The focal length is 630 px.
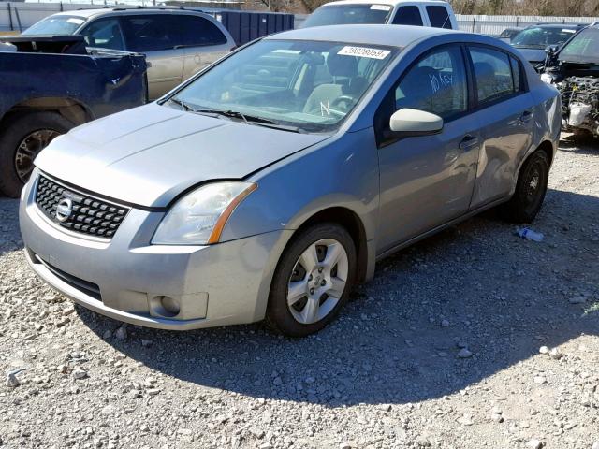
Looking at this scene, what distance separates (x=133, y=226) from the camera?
10.2 feet

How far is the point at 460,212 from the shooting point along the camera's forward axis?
4816mm

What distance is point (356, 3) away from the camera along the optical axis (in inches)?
412

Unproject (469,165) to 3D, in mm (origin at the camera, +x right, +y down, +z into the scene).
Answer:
(1247, -436, 4656)

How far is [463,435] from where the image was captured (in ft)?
9.84

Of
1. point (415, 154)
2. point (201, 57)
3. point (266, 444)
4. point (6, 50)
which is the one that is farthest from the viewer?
point (201, 57)

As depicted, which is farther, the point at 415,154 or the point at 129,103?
the point at 129,103

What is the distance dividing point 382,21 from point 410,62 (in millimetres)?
6330

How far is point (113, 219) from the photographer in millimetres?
3182

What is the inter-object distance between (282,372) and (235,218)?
892mm

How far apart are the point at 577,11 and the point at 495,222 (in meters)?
41.3

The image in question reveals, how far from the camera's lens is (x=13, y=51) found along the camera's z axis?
589cm

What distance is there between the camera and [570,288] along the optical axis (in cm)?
460

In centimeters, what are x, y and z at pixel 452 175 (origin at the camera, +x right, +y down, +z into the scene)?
(108, -35, 449)

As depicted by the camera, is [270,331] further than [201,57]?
No

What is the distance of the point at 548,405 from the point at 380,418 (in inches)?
35.2

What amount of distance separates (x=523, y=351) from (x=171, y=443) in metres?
2.11

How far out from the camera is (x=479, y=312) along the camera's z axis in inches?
164

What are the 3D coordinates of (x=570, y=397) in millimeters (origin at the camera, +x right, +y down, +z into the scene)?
(1415, 902, 3312)

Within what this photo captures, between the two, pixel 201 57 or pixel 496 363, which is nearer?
pixel 496 363

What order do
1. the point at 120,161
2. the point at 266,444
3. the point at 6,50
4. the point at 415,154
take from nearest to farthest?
the point at 266,444
the point at 120,161
the point at 415,154
the point at 6,50

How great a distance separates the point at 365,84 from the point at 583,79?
6.53 metres

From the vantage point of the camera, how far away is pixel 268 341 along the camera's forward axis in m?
3.66
